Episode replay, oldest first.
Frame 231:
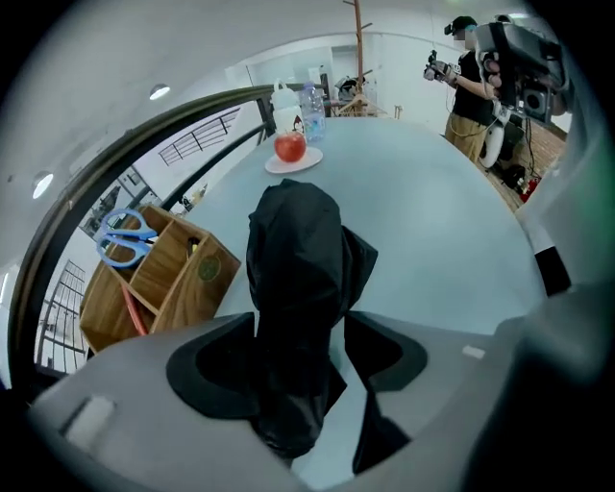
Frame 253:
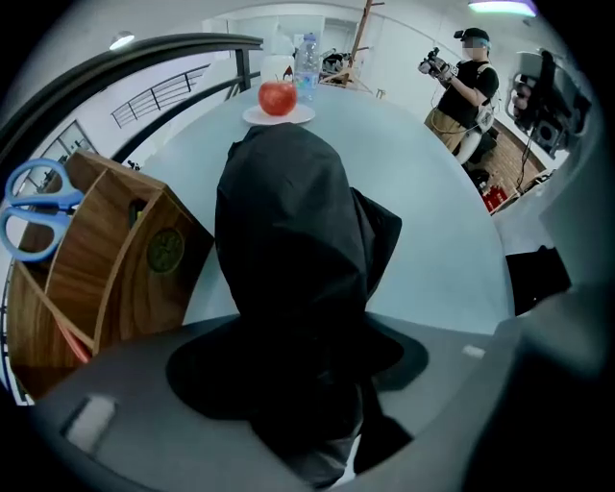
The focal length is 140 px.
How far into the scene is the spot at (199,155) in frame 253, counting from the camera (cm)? Close to 18 cm.
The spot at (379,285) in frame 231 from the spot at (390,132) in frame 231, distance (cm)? Roughly 60 cm.
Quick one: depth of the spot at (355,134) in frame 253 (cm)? It's about 24 cm away.
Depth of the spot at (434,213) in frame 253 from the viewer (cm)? The camera is 18 cm from the spot at (434,213) in frame 253.
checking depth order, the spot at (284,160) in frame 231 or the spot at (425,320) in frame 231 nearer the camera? The spot at (425,320) in frame 231 is nearer the lens.
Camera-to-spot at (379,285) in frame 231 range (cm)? Somewhere near 15 cm.
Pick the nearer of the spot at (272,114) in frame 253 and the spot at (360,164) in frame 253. That's the spot at (360,164) in frame 253.
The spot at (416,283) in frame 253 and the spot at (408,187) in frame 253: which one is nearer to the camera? The spot at (416,283) in frame 253 is in front.
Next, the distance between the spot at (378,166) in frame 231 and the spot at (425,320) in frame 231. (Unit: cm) Roughly 31 cm in a straight line.
